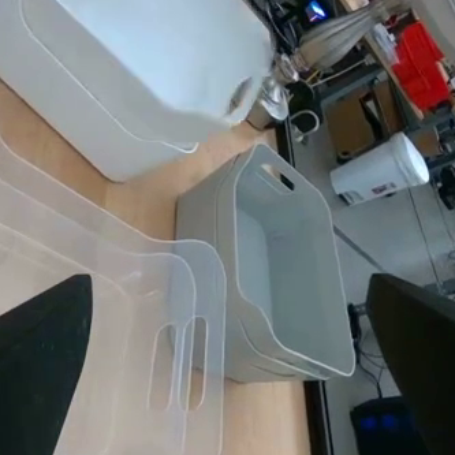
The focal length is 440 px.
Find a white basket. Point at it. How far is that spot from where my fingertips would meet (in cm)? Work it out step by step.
Where the fingertips would meet: at (230, 290), depth ≈ 10.9 cm
White basket: at (263, 219), depth ≈ 50.7 cm
Ahead = object depth − fingertip depth = 50.7 − 10.9 = 39.8 cm
Right of the fingertips ≈ 7.5 cm
Down from the fingertips ≈ -1.4 cm
Distance = √(ahead² + right² + down²) = √(39.8² + 7.5² + (-1.4)²) = 40.5 cm
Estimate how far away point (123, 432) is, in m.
0.285
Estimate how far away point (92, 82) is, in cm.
31.5
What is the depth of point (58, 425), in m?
0.086
